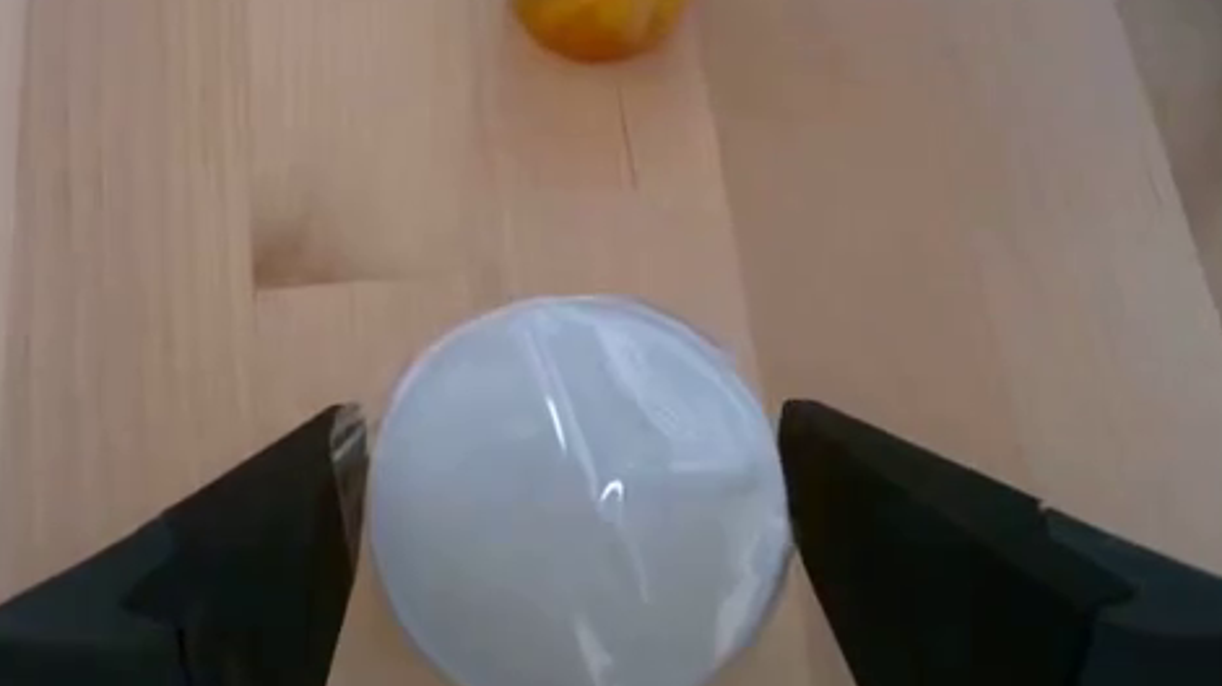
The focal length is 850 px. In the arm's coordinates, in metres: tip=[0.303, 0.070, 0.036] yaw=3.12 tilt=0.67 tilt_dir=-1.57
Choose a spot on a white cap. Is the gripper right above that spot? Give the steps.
White cap: pixel (573, 505)
Going straight down, the gripper lands at: (594, 449)
Offset right in the image: about -0.004 m
Offset up in the image: about -0.008 m
Image right, in the arm's axes = (cos(yaw), sin(yaw)) = (cos(3.12), sin(3.12)) = (-1.000, 0.022)
Image up, in the arm's axes = (-sin(yaw), cos(yaw)) = (-0.022, -1.000)
Move = offset right * image right + offset up * image up = -0.004 * (-1.000, 0.022) + (-0.008) * (-0.022, -1.000) = (0.004, 0.008) m
Target = tip + move = (0.303, 0.070) + (0.004, 0.008) = (0.307, 0.078) m
Distance to move = sqrt(0.004^2 + 0.008^2) = 0.009 m
Lined up (within 0.02 m)? 0.009 < 0.02, so yes
